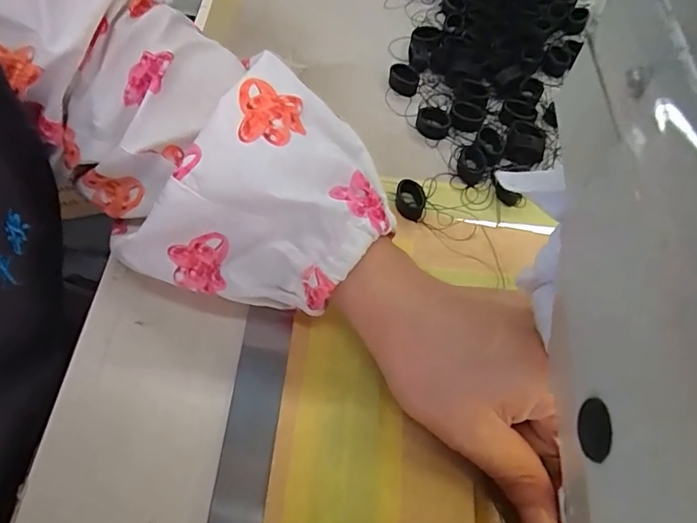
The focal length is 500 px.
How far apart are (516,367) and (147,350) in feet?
0.535

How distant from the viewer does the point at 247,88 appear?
0.202 m

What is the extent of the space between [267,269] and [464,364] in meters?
0.085

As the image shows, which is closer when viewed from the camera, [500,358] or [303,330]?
[500,358]

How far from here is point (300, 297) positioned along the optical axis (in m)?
0.211

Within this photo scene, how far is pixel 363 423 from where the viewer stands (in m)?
0.216

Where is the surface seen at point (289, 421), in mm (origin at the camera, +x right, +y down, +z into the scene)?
(-26, 69, 217)

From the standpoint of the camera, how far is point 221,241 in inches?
8.37

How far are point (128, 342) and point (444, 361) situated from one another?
5.80 inches

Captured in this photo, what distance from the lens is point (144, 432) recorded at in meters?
0.214

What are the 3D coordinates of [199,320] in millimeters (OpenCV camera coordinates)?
(-73, 29, 245)

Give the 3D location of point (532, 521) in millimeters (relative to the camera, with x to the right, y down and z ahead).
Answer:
(70, 100, 193)

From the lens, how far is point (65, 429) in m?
0.215

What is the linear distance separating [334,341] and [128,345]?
0.096 metres

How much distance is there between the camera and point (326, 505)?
20.0 centimetres

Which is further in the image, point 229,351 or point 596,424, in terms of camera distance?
point 229,351

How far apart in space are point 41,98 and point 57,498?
17.2cm

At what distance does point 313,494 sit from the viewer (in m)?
0.202

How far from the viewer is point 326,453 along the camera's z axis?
0.687ft

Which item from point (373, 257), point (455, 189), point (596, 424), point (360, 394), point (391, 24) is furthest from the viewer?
point (391, 24)

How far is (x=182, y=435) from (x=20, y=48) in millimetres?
172

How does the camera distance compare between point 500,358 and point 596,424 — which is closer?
point 596,424

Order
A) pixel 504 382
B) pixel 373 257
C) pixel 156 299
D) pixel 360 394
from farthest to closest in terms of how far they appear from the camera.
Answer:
pixel 156 299 → pixel 360 394 → pixel 373 257 → pixel 504 382
